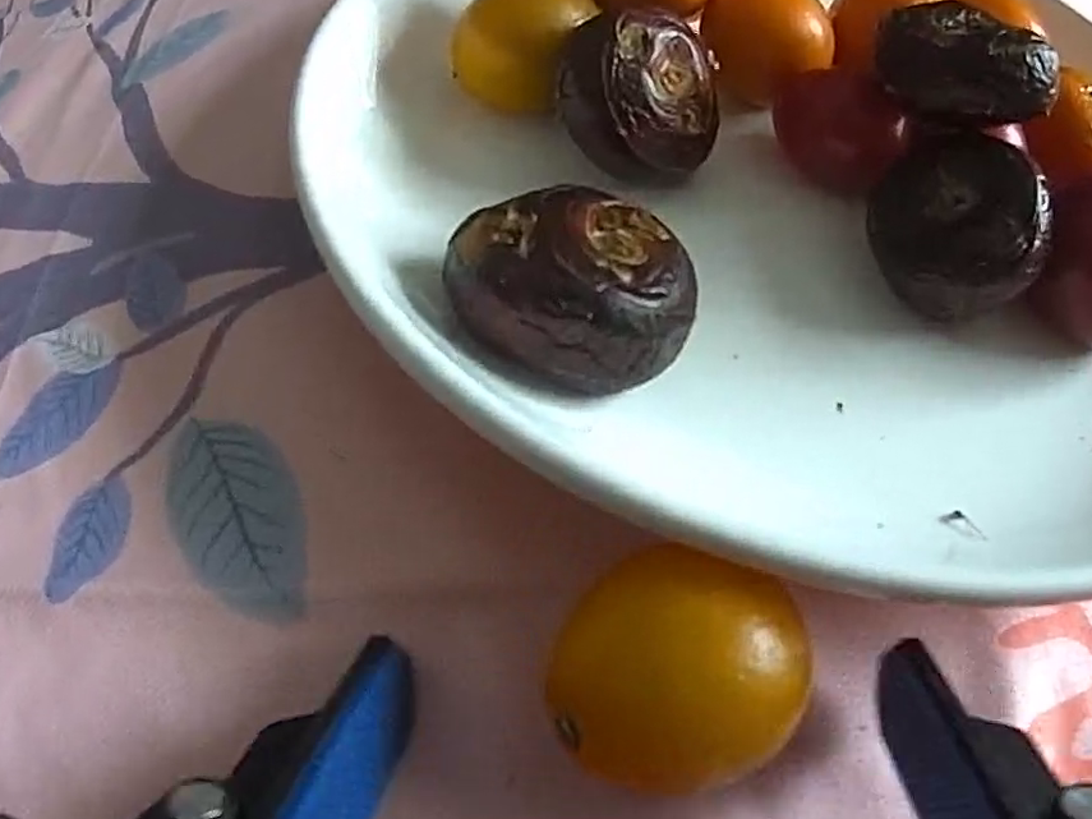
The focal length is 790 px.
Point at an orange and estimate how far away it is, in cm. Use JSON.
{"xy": [681, 666], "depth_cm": 9.5}
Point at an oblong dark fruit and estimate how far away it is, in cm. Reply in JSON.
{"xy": [575, 285], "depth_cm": 12.4}
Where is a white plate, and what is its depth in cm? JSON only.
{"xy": [830, 441], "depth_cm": 14.3}
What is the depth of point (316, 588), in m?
0.124
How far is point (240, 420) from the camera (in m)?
0.138
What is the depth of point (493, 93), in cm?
16.8
